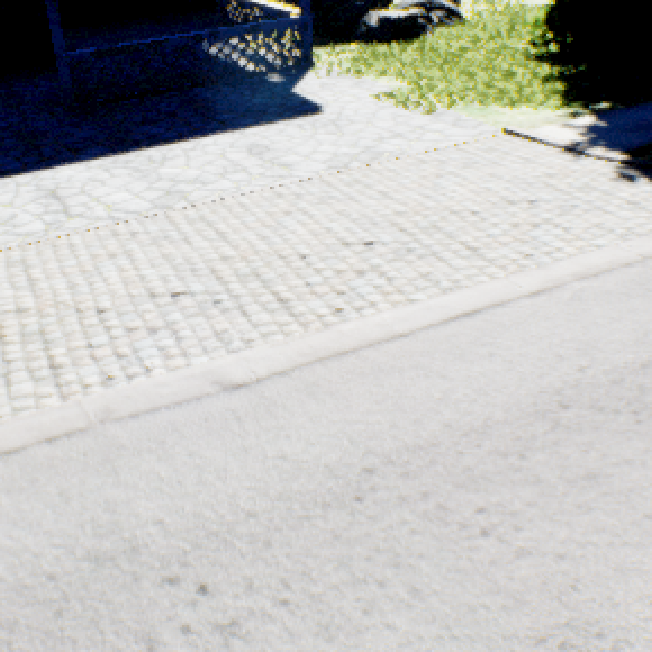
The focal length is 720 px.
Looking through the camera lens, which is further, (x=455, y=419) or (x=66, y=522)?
(x=455, y=419)

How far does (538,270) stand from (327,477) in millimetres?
3334

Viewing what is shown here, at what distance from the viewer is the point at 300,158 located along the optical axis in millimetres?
10051

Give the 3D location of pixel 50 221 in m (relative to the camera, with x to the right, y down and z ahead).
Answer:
(-3.45, -1.31, 8.53)

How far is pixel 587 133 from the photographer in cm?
1019

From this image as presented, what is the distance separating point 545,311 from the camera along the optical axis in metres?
6.65

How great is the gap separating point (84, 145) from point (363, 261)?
19.6 feet

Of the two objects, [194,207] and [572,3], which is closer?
[194,207]

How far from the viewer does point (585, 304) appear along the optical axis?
673cm

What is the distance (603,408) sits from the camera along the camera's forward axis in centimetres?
563

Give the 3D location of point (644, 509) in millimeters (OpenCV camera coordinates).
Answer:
(1853, 1025, 4885)

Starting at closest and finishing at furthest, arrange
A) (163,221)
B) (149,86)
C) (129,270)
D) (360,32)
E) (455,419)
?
1. (455,419)
2. (129,270)
3. (163,221)
4. (149,86)
5. (360,32)

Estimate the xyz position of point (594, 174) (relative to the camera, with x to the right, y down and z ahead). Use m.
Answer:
(3.21, -1.92, 9.09)

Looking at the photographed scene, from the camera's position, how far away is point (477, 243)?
7686 millimetres

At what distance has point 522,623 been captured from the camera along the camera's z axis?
4.26m

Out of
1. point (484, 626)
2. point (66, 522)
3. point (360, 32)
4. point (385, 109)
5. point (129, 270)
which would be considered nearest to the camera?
point (484, 626)

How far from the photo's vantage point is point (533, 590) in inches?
174

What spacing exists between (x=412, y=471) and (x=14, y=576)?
2571 millimetres

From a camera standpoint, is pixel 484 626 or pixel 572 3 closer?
pixel 484 626

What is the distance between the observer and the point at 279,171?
31.7 ft

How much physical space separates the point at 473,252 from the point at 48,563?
4.92m

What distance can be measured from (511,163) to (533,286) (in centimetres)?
311

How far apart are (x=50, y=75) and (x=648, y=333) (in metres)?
13.7
